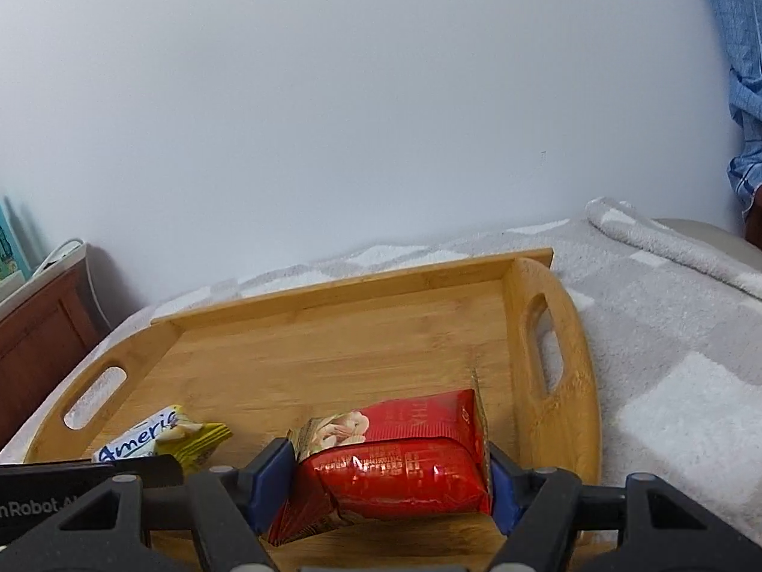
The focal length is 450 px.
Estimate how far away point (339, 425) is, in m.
0.14
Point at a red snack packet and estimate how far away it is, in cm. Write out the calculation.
Position in the image: (404, 456)
Opposite edges: (293, 478), (484, 449)
Span in the image = √((484 - 293)² + (478 - 449)²) = 193 px
Real span ≈ 5.8 cm
Distance = focal length · real span / span in the image = 450 · 5.8 / 193 = 13.5 cm
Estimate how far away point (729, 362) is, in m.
0.20
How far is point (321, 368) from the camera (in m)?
0.29
